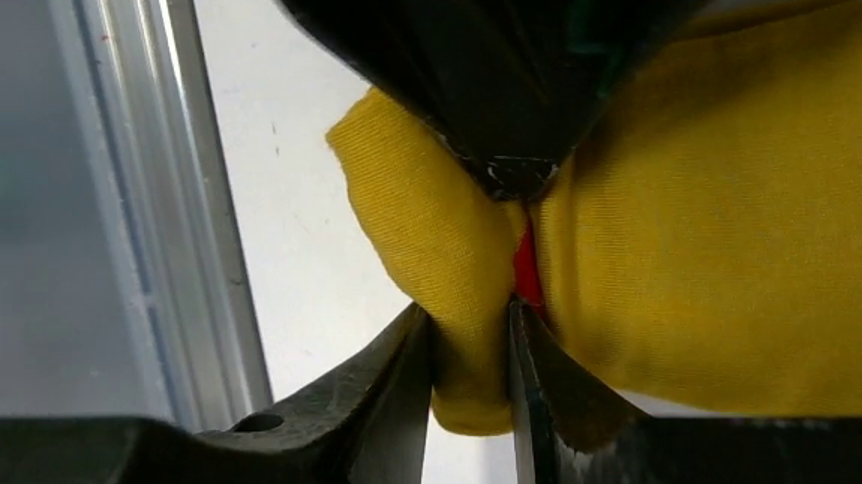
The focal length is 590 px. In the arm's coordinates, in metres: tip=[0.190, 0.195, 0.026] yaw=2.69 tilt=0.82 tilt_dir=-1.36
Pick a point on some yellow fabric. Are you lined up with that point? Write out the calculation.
Yellow fabric: pixel (747, 236)
Going straight down, the gripper lands at: (509, 294)
Offset right in the image ≈ 0.059 m
Offset up in the image ≈ 0.024 m
Image right, in the arm's axes = (cos(yaw), sin(yaw)) = (cos(2.69), sin(2.69)) = (-0.900, 0.436)
Image up, in the arm's axes = (-sin(yaw), cos(yaw)) = (-0.436, -0.900)
Move = offset right × image right + offset up × image up = 0.059 × (-0.900, 0.436) + 0.024 × (-0.436, -0.900) = (-0.064, 0.004) m
Target = tip + move = (0.190, 0.195) + (-0.064, 0.004) = (0.126, 0.199) m
Distance to move = √((-0.064)² + 0.004²) = 0.064 m
Lined up (within 0.02 m)? 0.064 ≥ 0.02, so no
